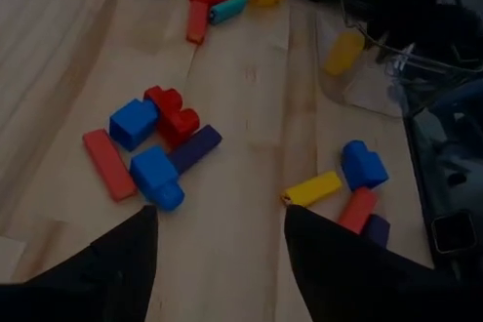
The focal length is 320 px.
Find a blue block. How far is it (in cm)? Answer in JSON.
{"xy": [135, 117], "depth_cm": 32.1}
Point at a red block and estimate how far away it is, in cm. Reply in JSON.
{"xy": [102, 151], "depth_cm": 31.3}
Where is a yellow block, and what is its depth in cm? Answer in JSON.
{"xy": [310, 190], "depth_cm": 35.6}
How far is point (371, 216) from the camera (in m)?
0.363
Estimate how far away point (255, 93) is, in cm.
42.8
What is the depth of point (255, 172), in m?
0.366
